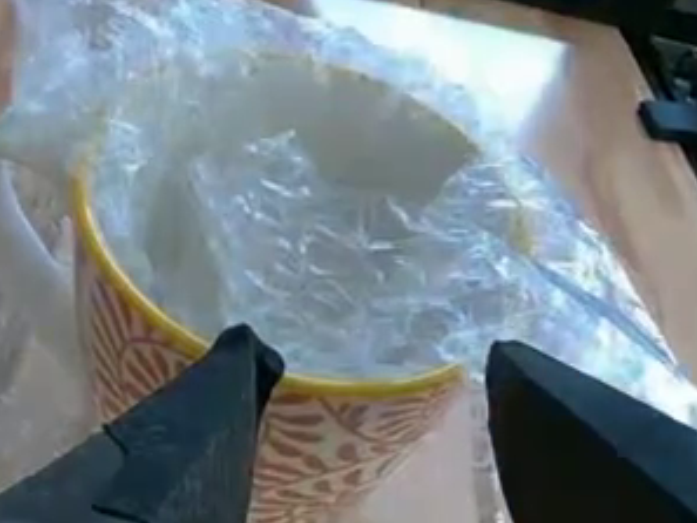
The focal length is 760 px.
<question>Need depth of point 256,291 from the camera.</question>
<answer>about 150mm</answer>
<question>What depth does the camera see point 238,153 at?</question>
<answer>about 172mm</answer>
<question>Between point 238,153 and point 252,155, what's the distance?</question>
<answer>about 3mm</answer>
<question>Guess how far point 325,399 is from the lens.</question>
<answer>about 130mm</answer>
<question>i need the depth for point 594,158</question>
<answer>about 369mm</answer>
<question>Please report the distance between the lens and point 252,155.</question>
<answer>about 173mm</answer>
